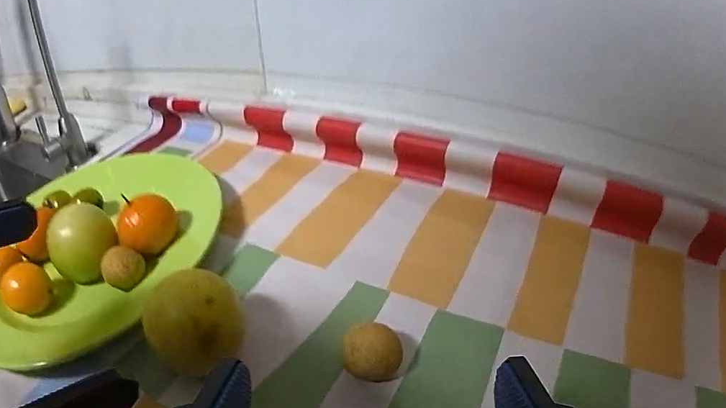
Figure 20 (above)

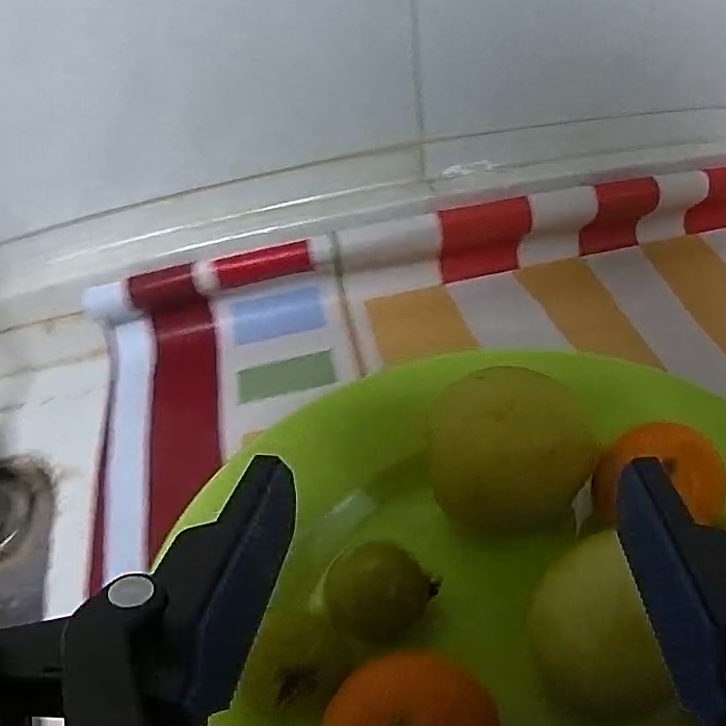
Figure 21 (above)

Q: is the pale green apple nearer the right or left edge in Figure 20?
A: Left.
